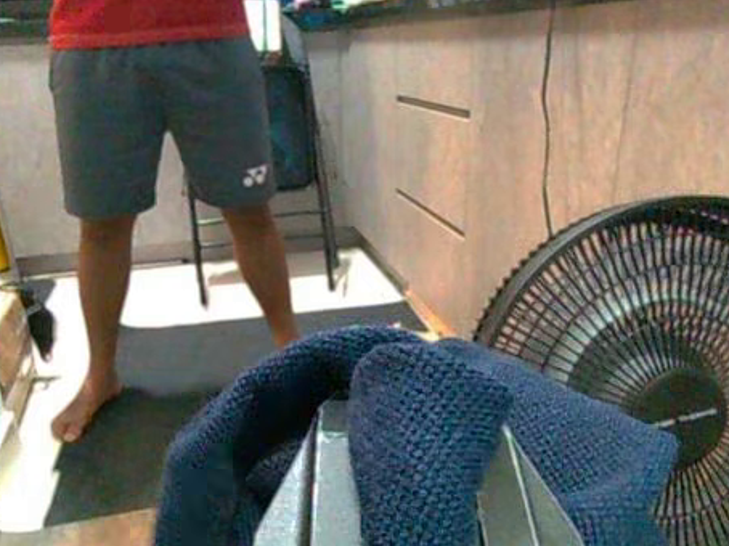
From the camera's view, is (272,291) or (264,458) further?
(272,291)

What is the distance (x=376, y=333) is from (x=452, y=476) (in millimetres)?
36

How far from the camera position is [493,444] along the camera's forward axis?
7.8 cm

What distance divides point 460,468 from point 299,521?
19mm

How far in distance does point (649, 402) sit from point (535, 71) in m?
0.725

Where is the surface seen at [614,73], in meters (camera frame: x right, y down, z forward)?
(0.322, -0.258, 0.889)

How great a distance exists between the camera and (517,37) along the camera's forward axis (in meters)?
1.131

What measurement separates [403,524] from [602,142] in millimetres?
937

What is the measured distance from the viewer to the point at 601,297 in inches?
19.58

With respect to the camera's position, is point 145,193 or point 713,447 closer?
point 713,447

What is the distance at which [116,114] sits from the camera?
3.721 feet

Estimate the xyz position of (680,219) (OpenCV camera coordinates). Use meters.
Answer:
(0.228, -0.038, 0.494)

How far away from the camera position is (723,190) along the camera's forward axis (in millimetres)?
720

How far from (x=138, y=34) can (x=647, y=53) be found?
2.581 feet

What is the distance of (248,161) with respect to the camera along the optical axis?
1.240 meters

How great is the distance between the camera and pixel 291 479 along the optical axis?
7.8 centimetres

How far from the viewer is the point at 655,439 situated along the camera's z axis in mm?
109

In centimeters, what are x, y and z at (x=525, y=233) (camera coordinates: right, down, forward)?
(27.8, -6.6, 116.4)

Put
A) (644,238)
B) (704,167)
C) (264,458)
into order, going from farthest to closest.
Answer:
(704,167) > (644,238) > (264,458)

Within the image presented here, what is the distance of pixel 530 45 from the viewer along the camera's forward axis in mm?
1093

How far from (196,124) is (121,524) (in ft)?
2.327

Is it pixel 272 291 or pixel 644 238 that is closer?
pixel 644 238

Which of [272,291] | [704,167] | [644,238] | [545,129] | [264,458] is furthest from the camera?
[272,291]
